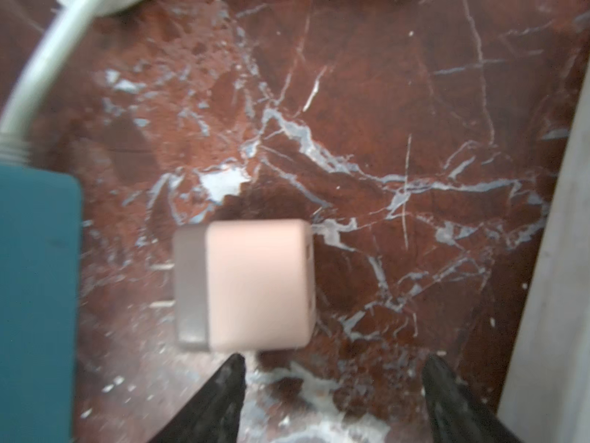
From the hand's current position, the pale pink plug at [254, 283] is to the left.
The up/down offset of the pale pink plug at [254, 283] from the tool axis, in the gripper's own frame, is 3.5 cm up.
